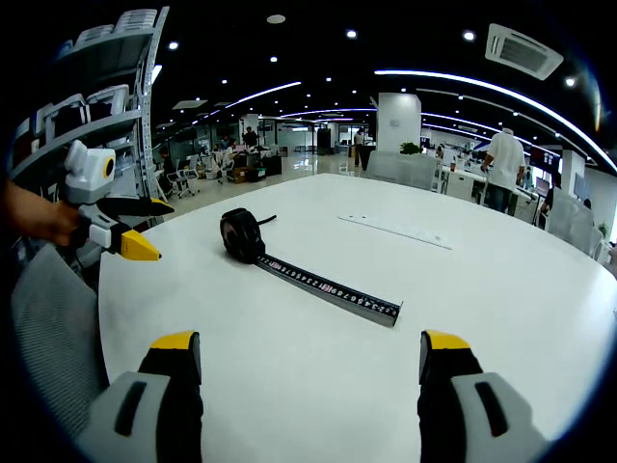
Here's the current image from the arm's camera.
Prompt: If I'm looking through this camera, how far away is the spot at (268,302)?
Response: Approx. 0.9 feet.

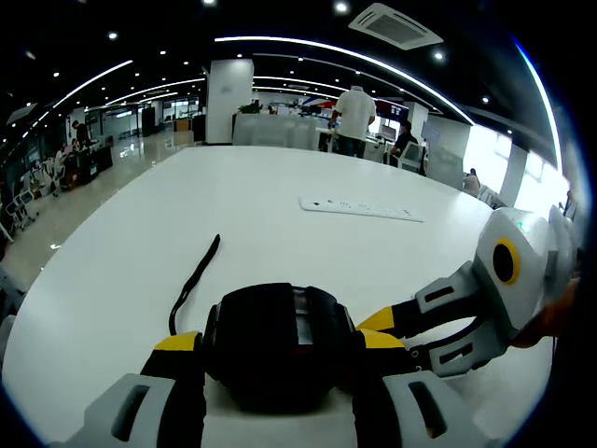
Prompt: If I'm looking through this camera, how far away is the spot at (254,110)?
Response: Approx. 9.9 feet.

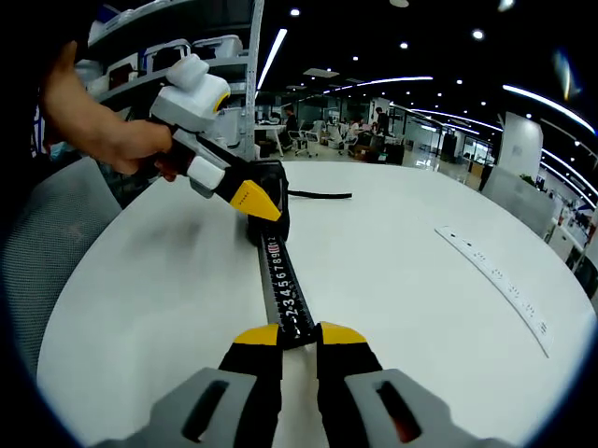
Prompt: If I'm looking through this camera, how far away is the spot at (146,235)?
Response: Approx. 0.7 feet.

